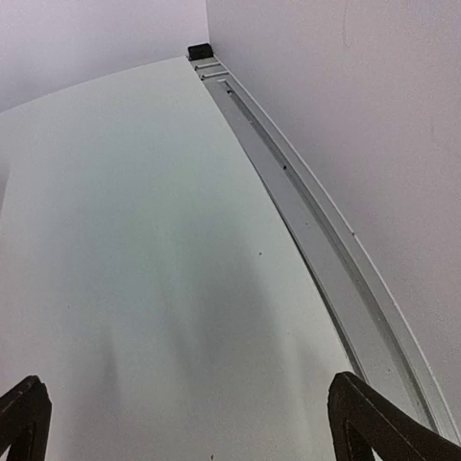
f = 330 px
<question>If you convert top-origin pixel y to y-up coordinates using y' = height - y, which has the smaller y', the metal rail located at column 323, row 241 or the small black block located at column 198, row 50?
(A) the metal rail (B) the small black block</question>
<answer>A</answer>
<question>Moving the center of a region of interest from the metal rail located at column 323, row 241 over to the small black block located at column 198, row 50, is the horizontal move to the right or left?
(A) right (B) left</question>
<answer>B</answer>
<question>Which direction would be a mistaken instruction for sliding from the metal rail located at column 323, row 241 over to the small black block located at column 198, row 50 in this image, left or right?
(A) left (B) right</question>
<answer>B</answer>
